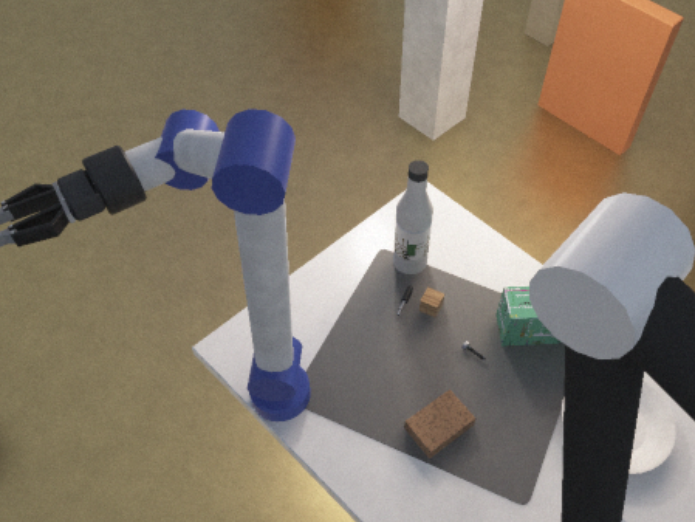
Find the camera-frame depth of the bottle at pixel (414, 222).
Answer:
The depth at the bottle at pixel (414, 222) is 1099 mm.
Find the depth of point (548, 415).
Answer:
The depth at point (548, 415) is 1042 mm.
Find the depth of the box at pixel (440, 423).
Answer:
The depth at the box at pixel (440, 423) is 1013 mm.
